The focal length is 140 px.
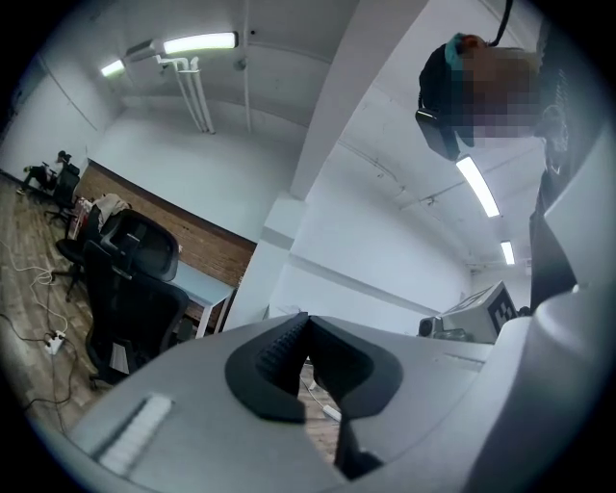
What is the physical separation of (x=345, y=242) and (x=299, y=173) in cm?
122.0

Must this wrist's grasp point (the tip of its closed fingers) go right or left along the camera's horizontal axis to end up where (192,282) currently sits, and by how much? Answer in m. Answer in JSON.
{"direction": "left", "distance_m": 1.182}

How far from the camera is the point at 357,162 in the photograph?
2082mm

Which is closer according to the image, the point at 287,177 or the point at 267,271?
the point at 267,271

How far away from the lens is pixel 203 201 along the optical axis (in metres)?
1.784

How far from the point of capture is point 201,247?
5.914 ft

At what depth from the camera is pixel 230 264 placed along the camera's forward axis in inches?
73.75

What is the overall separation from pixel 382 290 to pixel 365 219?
123.5 centimetres

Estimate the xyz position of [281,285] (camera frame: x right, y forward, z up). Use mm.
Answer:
(-347, 1889, -555)

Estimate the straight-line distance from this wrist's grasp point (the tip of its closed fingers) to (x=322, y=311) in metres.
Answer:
2.094

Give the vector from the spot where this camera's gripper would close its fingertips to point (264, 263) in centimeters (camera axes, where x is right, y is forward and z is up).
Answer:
(-55.7, 168.6, -19.1)

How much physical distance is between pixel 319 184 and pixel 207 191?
1.700 meters

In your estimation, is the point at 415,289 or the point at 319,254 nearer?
the point at 319,254

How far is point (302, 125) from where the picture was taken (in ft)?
5.855

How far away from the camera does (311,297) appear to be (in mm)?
1965

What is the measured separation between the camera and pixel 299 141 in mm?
2077

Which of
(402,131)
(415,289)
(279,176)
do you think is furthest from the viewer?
(415,289)

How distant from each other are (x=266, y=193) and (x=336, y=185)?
1132 mm

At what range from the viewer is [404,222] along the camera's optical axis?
2520mm

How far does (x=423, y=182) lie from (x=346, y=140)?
56.91 inches

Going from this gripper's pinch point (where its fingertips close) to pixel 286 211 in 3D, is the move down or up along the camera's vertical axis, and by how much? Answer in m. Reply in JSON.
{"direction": "up", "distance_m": 0.469}

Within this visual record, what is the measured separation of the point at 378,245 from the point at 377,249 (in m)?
0.086

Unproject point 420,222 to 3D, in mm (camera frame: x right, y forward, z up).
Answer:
(2405, 2633, 455)

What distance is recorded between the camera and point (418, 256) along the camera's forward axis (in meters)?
2.505

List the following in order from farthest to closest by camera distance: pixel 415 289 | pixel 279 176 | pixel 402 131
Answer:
pixel 415 289, pixel 279 176, pixel 402 131

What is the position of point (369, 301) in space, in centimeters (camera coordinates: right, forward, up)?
(100.0, 216.0, -93.7)

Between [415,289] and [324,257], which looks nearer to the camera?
[324,257]
